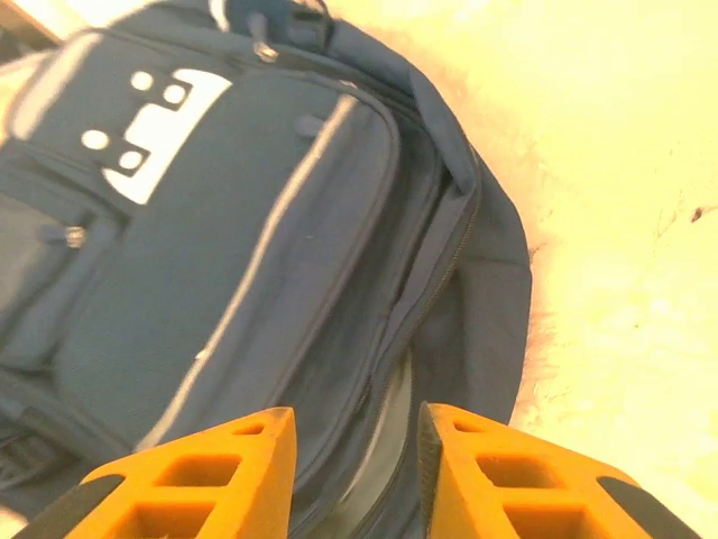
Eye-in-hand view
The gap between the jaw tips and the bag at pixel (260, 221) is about 178 mm.
